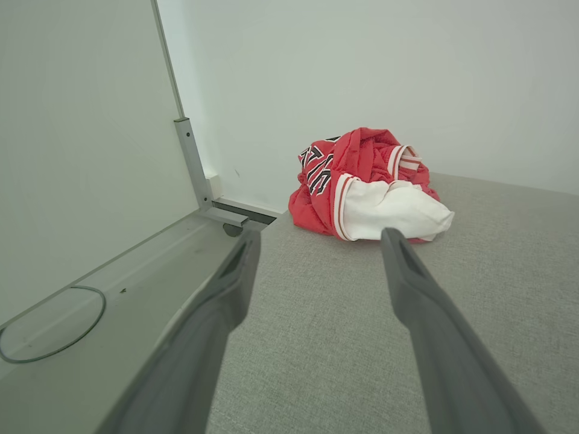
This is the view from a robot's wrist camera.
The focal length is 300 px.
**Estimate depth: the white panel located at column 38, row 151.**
65.8 cm

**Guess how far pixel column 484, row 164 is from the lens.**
59.0 cm

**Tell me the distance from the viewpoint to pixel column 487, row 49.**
51.4 cm

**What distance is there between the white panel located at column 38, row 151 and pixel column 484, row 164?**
95.3 cm

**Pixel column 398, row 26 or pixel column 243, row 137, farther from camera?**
pixel column 243, row 137

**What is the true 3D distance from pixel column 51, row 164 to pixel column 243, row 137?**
47.2 cm

